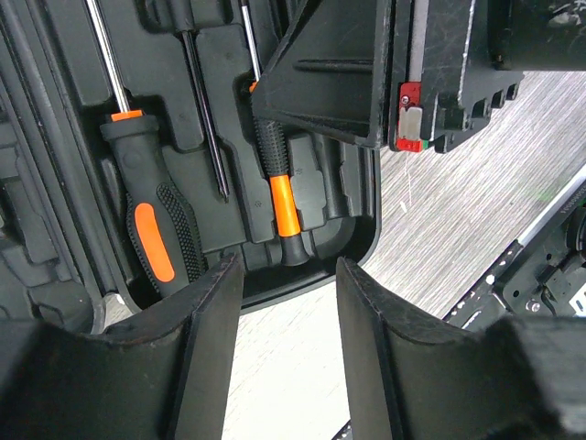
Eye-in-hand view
How far is the large screwdriver near 161,224 displaced sideways from the gripper fingers? In centimeters, please. Digits only. Count right as positive.
Answer: -6.0
How much left-right adjustment before the fingers are lined up with the tool case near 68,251? In centimeters, please. Digits only. Use signs: + is right.
Answer: -9.9
How far is it, along the gripper's heading, from the fingertips to the large screwdriver near 161,224? In centimeters, please. Digits only.
Answer: 2.3
